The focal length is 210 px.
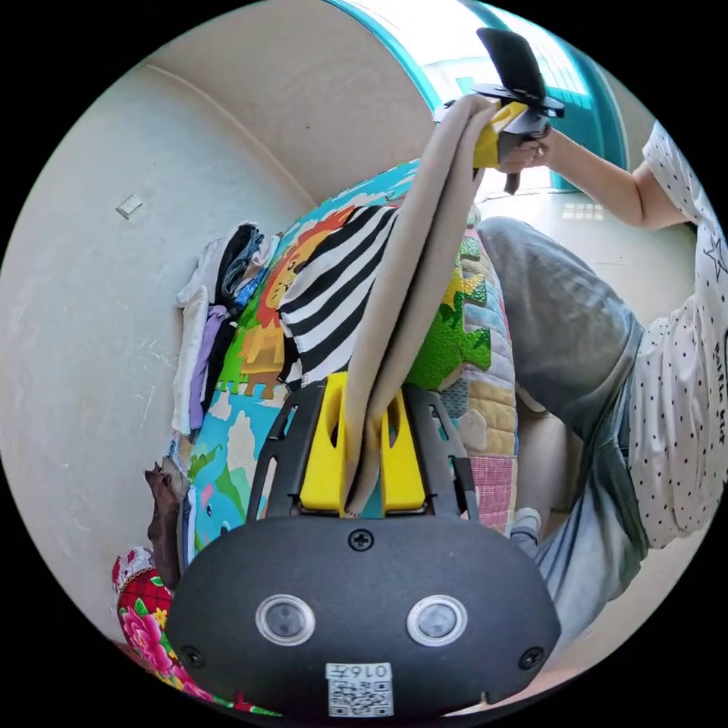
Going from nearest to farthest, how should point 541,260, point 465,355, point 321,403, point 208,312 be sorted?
point 321,403, point 465,355, point 541,260, point 208,312

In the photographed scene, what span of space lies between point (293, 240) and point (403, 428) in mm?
941

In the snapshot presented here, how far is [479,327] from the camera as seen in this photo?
243mm

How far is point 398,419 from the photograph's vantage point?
0.300ft

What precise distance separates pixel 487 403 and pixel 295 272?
2.005ft

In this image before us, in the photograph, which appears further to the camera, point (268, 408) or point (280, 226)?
point (280, 226)

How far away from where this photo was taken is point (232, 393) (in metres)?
0.534

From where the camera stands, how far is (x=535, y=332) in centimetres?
36.4

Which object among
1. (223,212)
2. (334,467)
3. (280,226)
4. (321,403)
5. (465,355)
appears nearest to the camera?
(334,467)

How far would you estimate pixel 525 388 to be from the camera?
443mm

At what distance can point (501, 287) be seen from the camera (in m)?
0.380

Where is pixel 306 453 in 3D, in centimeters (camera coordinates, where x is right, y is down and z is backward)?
(-2.2, 3.1, -7.5)

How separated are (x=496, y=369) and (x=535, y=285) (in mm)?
256

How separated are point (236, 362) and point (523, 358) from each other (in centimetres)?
78.4

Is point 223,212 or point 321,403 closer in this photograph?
point 321,403

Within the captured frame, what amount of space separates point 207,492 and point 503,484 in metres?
0.693

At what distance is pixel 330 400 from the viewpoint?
10.0 cm

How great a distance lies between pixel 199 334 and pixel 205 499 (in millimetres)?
546

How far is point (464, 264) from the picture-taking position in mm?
283

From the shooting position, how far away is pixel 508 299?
378 millimetres

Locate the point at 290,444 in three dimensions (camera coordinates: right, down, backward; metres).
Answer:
(-0.030, 0.028, -0.078)

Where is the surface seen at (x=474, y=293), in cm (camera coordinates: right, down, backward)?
(14.8, -10.6, -25.9)
